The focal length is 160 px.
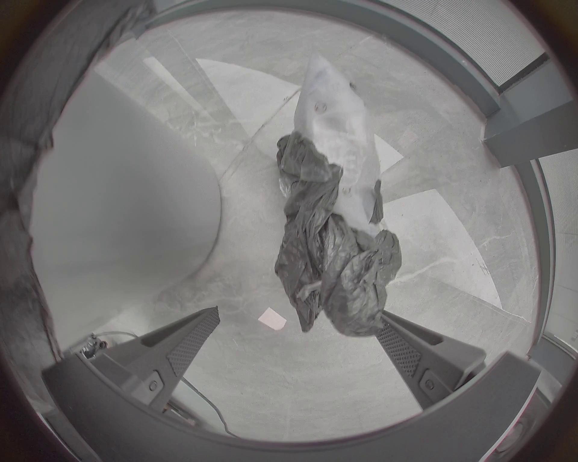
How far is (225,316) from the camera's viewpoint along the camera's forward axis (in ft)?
0.604

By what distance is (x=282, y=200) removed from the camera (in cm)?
17.2

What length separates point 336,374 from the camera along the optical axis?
0.162 meters

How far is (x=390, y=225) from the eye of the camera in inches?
6.05
